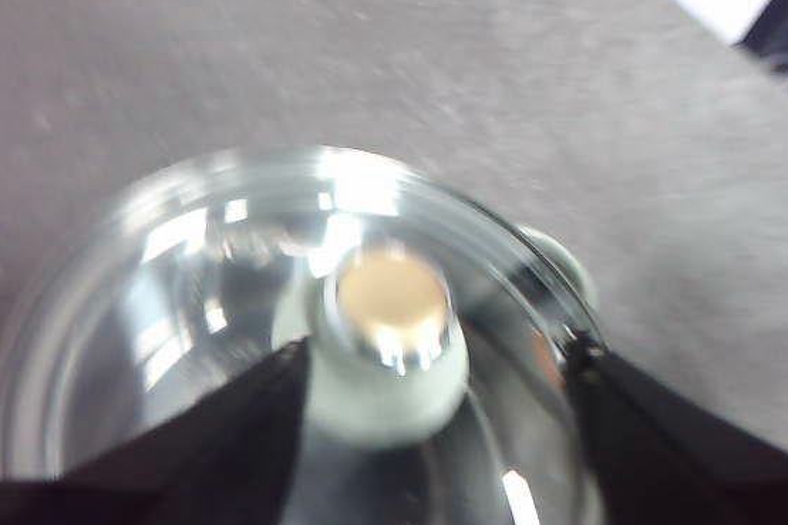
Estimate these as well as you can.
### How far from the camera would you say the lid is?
32.2 cm

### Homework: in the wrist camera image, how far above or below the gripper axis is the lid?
15.0 cm down

